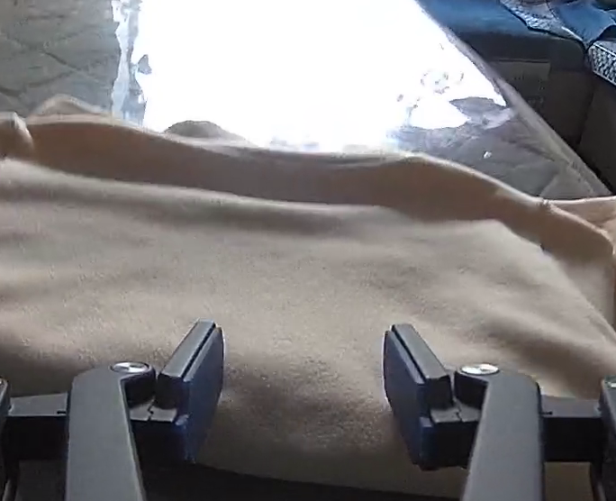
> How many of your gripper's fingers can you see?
Two fingers
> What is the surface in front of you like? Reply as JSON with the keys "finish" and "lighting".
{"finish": "shiny, like a clear plastic cover", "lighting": "bright glare reflecting off it"}
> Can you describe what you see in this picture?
A beige piece of soft fabric lies spread out in front of my two dark gripper fingers, on a surface with a shiny, glaring clear covering.
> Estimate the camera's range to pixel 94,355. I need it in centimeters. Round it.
15 cm
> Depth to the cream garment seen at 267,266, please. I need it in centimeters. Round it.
19 cm
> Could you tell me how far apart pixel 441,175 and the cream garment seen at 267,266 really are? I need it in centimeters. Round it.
9 cm
